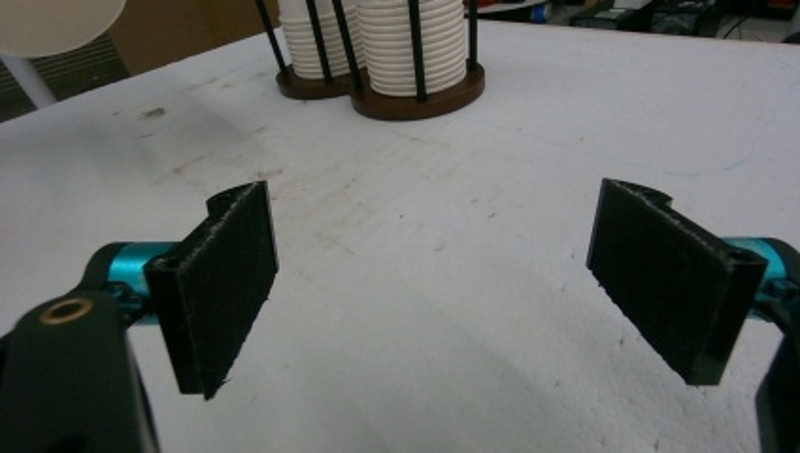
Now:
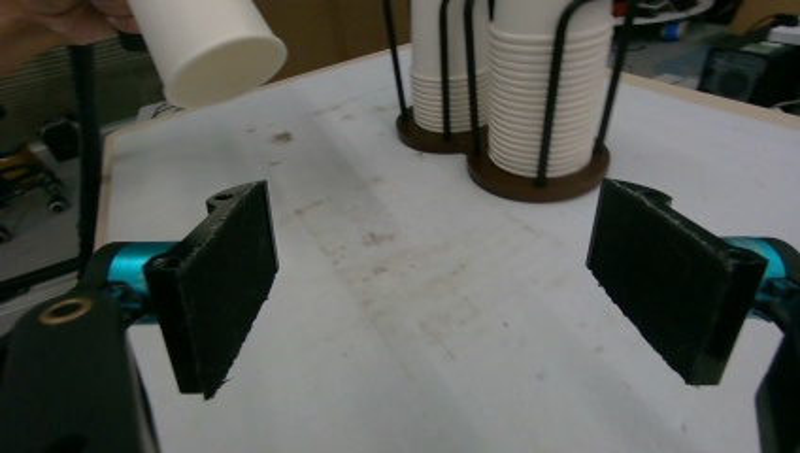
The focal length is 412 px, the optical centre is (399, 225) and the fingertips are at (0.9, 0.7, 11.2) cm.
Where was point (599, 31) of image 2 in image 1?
out of view
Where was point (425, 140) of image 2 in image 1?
[307, 87]
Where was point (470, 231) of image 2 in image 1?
[360, 151]
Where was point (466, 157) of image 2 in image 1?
[351, 95]
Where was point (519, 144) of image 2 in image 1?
[394, 68]
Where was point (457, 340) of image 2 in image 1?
[354, 238]
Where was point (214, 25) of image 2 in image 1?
out of view
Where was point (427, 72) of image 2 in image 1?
[294, 14]
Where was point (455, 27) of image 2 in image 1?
out of view
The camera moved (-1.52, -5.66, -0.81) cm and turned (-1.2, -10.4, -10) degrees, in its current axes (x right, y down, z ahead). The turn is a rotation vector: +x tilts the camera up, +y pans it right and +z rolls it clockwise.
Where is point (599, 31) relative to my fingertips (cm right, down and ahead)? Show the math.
Match in image 1: out of view, so can't triangulate
Depth by eye ~ 23.4 cm
Right of the camera ~ 11.5 cm
Down from the camera ~ -11.2 cm
Offset = (right, down, depth) - fingertips = (11.5, -11.2, 23.4) - (0.9, 0.7, 11.2) = (10.6, -11.9, 12.2) cm
Is that point where the fingertips would close? no
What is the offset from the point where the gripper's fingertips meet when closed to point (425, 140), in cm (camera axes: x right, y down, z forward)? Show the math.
Match in image 1: (307, 87)
Lens distortion: small
Corrected for the turn = (307, 87) rotated by (1.2, 10.4, 10) degrees = (408, 73)
Disparity in y = 73 - 140 = -67 px
Pixels from centre = 73 - 225 = -152 px
Depth = (focal length * move down - pixels from centre * move ahead) / disparity = (412 * (-5.66) - (-152) * (-0.81)) / (-67) = (-2331.92 - 123.12) / (-67) = -2455.04 / (-67) = 36.6 cm
Right of the camera = (x - centre x) * depth / focal length = (425 - 399) * 36.6 / 412 = 2.3 cm
Down from the camera = (y - centre y) * depth / focal length = (140 - 225) * 36.6 / 412 = -7.6 cm
Offset = (right, down, depth) - fingertips = (2.3, -7.6, 36.6) - (0.9, 0.7, 11.2) = (1.4, -8.3, 25.4) cm
Is that point where the fingertips would close? no
